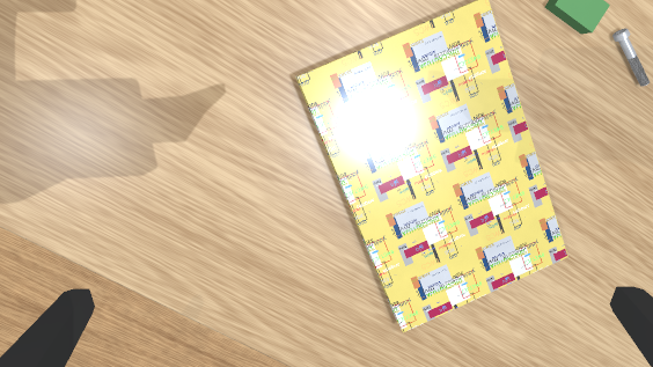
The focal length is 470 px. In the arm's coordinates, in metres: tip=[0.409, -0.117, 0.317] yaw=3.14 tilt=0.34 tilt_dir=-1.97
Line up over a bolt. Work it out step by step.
Bolt: at (631, 56)
Going straight down, the gripper lands at: (278, 131)
Error right in the picture ≈ 0.316 m
Error up in the picture ≈ 0.061 m
Picture right, in the arm's axes = (cos(yaw), sin(yaw)) = (cos(3.14), sin(3.14)) = (-1.000, 0.002)
Picture up, in the arm's axes = (-sin(yaw), cos(yaw)) = (-0.002, -1.000)
Move = error right · picture right + error up · picture up = 0.316 · (-1.000, 0.002) + 0.061 · (-0.002, -1.000) = (-0.316, -0.060) m
Target = tip + move = (0.409, -0.117) + (-0.316, -0.060) = (0.093, -0.177) m
Length of the move = √((-0.316)² + (-0.060)²) = 0.322 m
Lined up before moving (within 0.02 m)? 0.322 ≥ 0.02, so no
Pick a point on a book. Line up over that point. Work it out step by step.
Book: at (437, 162)
Going straight down, the gripper lands at: (278, 131)
Error right in the picture ≈ 0.135 m
Error up in the picture ≈ -0.029 m
Picture right, in the arm's axes = (cos(yaw), sin(yaw)) = (cos(3.14), sin(3.14)) = (-1.000, 0.002)
Picture up, in the arm's axes = (-sin(yaw), cos(yaw)) = (-0.002, -1.000)
Move = error right · picture right + error up · picture up = 0.135 · (-1.000, 0.002) + (-0.029) · (-0.002, -1.000) = (-0.135, 0.029) m
Target = tip + move = (0.409, -0.117) + (-0.135, 0.029) = (0.274, -0.088) m
Length of the move = √((-0.135)² + 0.029²) = 0.138 m
Lined up before moving (within 0.02 m)? 0.138 ≥ 0.02, so no
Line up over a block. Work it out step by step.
Block: at (577, 6)
Going straight down, the gripper lands at: (278, 131)
Error right in the picture ≈ 0.255 m
Error up in the picture ≈ 0.101 m
Picture right, in the arm's axes = (cos(yaw), sin(yaw)) = (cos(3.14), sin(3.14)) = (-1.000, 0.002)
Picture up, in the arm's axes = (-sin(yaw), cos(yaw)) = (-0.002, -1.000)
Move = error right · picture right + error up · picture up = 0.255 · (-1.000, 0.002) + 0.101 · (-0.002, -1.000) = (-0.255, -0.100) m
Target = tip + move = (0.409, -0.117) + (-0.255, -0.100) = (0.154, -0.217) m
Length of the move = √((-0.255)² + (-0.100)²) = 0.274 m
Lined up before moving (within 0.02 m)? 0.274 ≥ 0.02, so no
